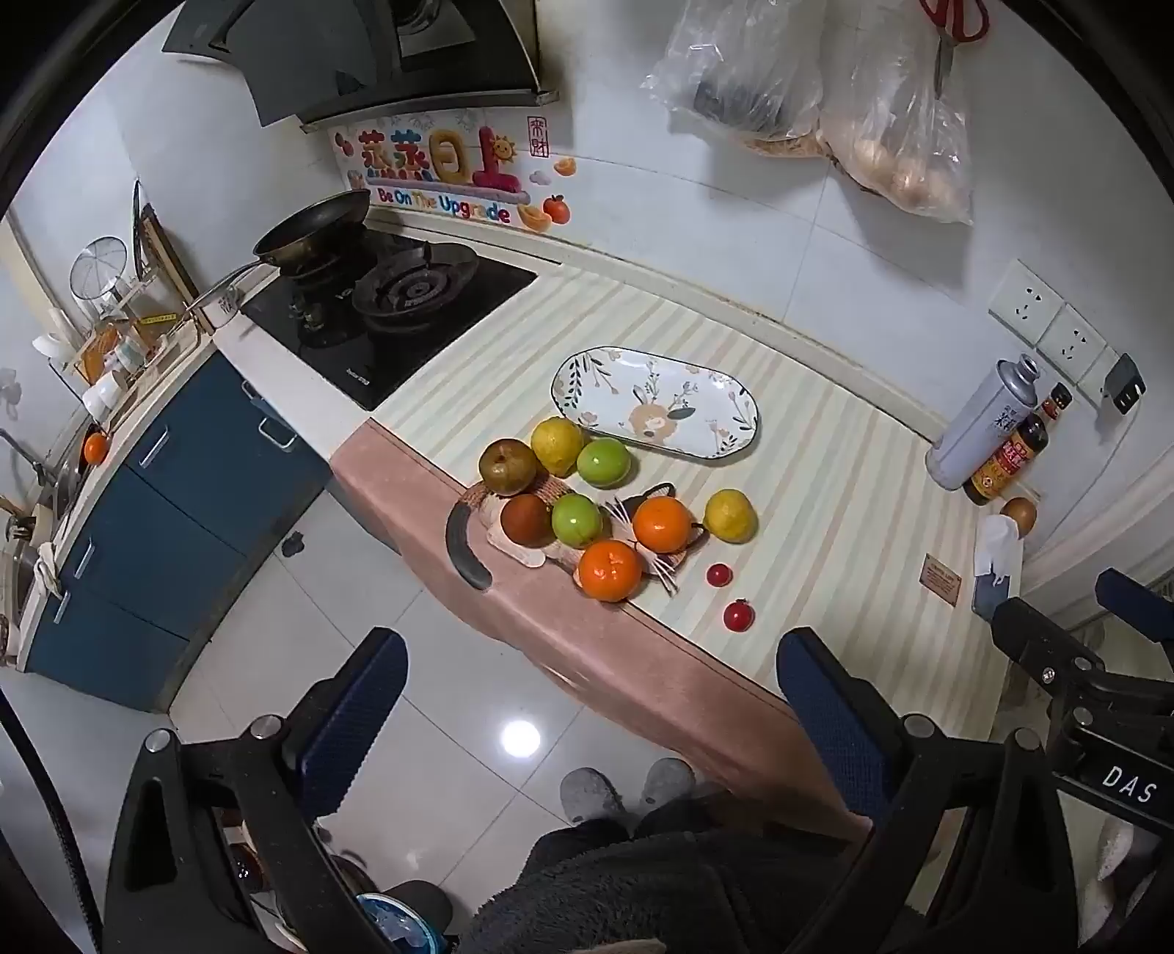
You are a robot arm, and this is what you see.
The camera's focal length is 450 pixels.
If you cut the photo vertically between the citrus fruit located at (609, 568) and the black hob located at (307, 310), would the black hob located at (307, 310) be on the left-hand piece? Yes.
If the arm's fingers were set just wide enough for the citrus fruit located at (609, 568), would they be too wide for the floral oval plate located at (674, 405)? No.
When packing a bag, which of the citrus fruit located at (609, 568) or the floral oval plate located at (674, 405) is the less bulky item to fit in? The citrus fruit.
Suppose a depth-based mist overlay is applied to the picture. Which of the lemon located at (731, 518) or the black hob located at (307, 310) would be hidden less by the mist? The lemon.
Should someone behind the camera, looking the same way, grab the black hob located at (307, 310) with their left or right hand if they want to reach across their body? Right.
